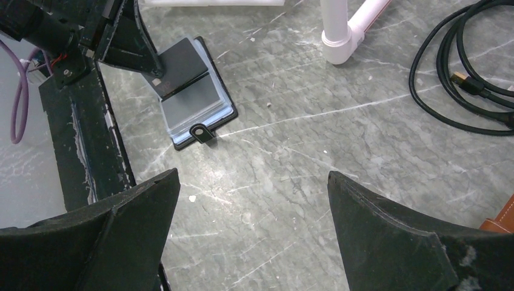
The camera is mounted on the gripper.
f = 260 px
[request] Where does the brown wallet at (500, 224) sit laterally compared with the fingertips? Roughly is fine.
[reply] right: 22 cm
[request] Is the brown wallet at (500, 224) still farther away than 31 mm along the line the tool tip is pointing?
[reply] nope
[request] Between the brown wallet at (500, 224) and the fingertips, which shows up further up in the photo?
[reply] the fingertips
